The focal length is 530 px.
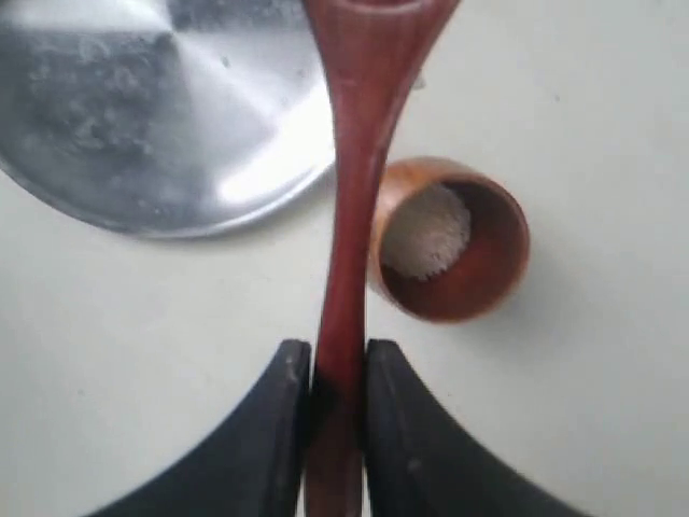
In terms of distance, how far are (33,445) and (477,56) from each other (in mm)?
320

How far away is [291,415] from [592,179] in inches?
10.77

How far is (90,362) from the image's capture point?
0.29 meters

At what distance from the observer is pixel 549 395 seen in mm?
329

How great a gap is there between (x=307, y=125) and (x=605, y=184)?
17.4 centimetres

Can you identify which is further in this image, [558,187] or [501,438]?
[501,438]

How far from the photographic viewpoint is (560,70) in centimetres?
29.0

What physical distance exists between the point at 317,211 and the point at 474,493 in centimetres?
23.0

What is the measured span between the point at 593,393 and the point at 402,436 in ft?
0.99

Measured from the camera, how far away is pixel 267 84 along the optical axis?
269mm

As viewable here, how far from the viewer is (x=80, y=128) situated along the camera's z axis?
0.862 ft

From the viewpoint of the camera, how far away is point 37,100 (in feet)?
0.84

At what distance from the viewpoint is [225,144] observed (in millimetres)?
272

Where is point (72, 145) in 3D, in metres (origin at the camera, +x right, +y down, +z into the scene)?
(-0.133, -0.044, 0.263)

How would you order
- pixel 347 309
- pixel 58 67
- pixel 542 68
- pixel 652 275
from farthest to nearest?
pixel 652 275 → pixel 542 68 → pixel 58 67 → pixel 347 309

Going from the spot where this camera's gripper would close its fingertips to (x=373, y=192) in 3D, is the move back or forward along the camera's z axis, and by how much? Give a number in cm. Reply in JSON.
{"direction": "back", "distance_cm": 2.0}

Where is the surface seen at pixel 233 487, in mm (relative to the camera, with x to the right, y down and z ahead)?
(-13, 30, 64)

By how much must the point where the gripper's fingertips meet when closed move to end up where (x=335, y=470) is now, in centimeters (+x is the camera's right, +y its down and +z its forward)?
(-0.1, 1.4, -1.4)

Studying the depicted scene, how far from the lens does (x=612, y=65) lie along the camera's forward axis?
0.959 feet

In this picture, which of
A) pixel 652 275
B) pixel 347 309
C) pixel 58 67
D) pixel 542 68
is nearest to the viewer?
pixel 347 309

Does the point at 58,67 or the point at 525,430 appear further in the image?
the point at 525,430

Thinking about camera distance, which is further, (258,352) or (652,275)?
(652,275)

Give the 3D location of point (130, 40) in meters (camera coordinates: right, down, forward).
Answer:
(-0.103, -0.095, 0.259)

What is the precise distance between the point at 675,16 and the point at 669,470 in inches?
11.14

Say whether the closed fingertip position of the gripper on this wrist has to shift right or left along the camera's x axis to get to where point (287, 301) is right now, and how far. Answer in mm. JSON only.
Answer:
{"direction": "left", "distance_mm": 30}

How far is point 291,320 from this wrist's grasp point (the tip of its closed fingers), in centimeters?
18.1

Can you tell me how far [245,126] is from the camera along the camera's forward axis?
0.27m
